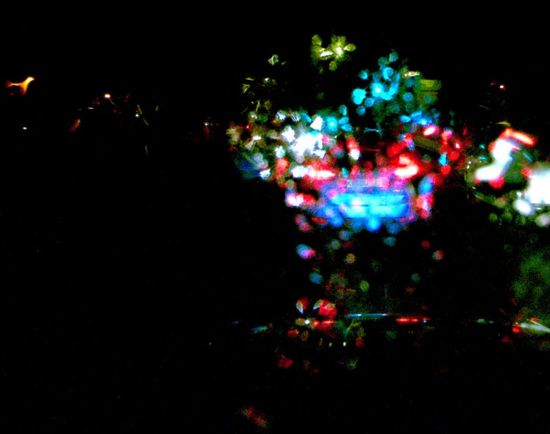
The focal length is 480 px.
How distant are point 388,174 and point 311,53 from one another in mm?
11716

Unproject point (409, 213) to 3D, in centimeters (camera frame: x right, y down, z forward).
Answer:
(171, -2, 608)

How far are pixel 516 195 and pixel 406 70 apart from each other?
3699 cm

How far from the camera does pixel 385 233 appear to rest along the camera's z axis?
6.10m

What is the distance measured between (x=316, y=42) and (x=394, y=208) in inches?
472

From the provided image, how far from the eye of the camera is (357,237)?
621 centimetres

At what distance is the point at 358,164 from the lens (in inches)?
242

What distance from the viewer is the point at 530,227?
6.50 meters

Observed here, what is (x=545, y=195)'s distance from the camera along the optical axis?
6.32 m

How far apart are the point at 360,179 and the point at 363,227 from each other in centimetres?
60

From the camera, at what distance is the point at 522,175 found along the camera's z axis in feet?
20.9

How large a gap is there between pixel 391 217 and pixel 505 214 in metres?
2.09

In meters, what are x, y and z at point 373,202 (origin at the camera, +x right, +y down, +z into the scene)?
(1.24, -0.17, 6.15)

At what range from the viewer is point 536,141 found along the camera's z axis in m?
6.23

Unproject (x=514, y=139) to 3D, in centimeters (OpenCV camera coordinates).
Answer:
(341, -104, 637)

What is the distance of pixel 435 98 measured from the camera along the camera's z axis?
132 ft

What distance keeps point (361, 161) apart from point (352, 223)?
79 cm

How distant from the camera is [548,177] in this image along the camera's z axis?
20.6ft
